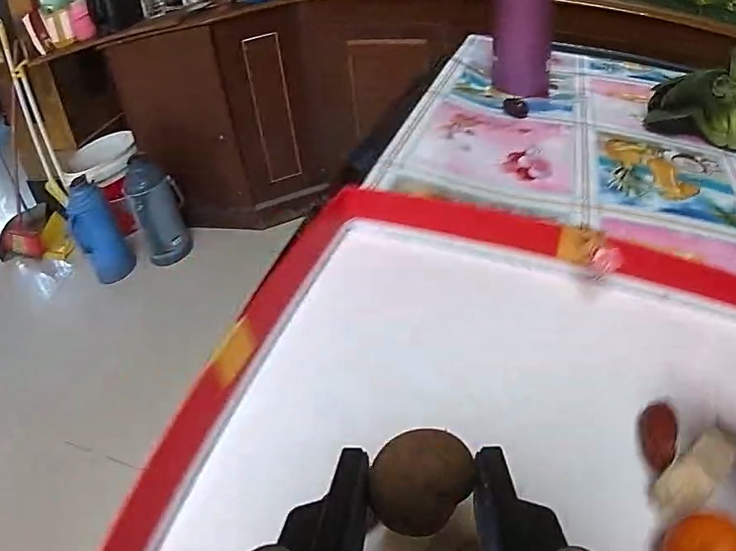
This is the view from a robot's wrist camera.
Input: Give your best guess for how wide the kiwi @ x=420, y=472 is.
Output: 21 millimeters.
